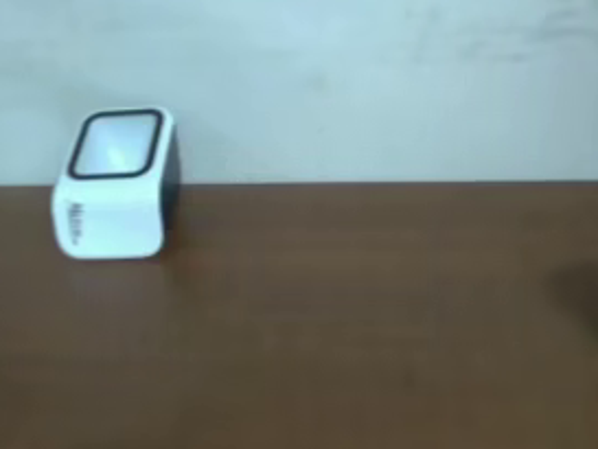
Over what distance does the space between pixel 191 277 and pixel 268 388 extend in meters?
0.144

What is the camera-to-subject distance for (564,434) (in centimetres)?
39.5

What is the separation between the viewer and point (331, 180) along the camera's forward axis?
0.680 metres

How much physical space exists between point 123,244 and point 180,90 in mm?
166

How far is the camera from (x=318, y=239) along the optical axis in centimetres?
58.7

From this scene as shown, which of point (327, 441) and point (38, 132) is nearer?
point (327, 441)

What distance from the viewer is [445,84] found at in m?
0.620

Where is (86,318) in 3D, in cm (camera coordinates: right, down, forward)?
(-15.5, 6.8, 51.5)

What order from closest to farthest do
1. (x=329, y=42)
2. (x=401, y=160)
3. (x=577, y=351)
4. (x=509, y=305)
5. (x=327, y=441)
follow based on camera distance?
(x=327, y=441), (x=577, y=351), (x=509, y=305), (x=329, y=42), (x=401, y=160)

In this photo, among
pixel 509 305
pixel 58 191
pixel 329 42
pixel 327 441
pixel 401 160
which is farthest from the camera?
pixel 401 160

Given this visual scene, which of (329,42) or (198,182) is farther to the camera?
(198,182)

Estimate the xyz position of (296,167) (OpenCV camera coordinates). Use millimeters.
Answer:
(-3, -55, 679)

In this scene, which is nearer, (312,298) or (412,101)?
(312,298)

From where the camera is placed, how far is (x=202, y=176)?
697 mm

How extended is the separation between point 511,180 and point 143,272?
33.8 centimetres

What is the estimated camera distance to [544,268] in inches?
20.89

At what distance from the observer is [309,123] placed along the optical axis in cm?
65.5

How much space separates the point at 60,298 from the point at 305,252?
0.636 ft

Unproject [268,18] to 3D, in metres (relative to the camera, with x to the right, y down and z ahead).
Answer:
(-0.027, -0.180, 0.612)

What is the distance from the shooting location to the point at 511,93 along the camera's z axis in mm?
617

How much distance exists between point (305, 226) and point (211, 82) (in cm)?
16.2

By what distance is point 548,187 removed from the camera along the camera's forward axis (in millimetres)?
638

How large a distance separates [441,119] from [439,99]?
0.019 meters
